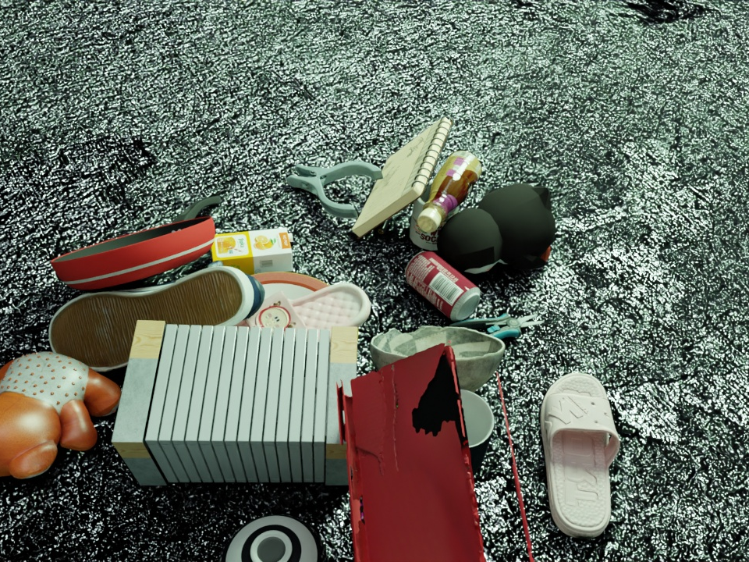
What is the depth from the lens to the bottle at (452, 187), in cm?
110.8
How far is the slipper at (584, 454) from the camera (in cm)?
92.8
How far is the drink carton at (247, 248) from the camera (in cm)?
110.4
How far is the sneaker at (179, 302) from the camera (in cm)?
95.2
